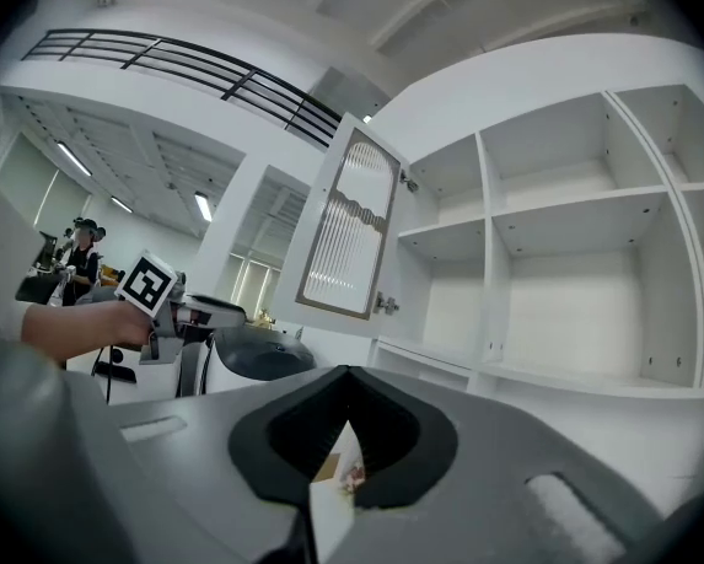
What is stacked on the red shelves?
The shelves are white, and they look empty.
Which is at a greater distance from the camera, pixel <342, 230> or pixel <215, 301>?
Pixel <342, 230>.
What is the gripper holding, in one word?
Card
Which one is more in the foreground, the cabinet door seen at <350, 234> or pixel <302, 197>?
The cabinet door seen at <350, 234>.
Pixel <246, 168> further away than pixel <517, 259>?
Yes.
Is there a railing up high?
Yes, a black one.
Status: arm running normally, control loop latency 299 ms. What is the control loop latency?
The control loop latency is 299 ms.
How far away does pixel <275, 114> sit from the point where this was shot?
Approximately 145.9 cm.
